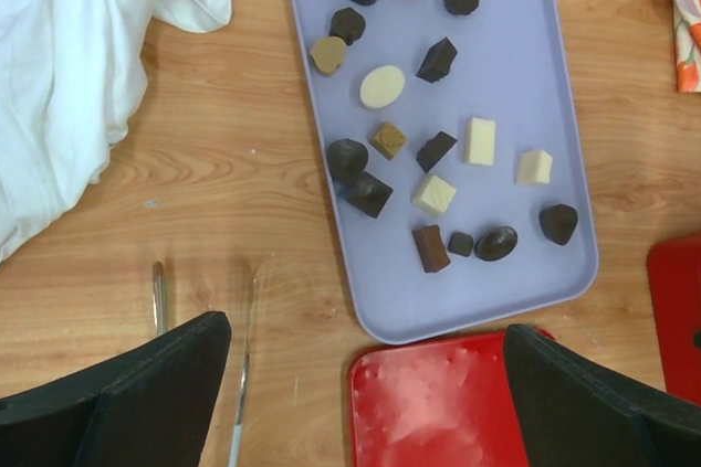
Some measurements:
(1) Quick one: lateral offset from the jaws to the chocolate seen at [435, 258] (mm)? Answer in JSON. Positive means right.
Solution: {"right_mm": 50}
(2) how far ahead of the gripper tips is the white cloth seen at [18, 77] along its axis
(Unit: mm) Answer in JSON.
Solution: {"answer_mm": 161}
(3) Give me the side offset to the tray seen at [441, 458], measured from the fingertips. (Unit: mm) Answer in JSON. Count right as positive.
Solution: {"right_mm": 62}
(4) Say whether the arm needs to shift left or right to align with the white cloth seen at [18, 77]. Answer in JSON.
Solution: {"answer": "left"}
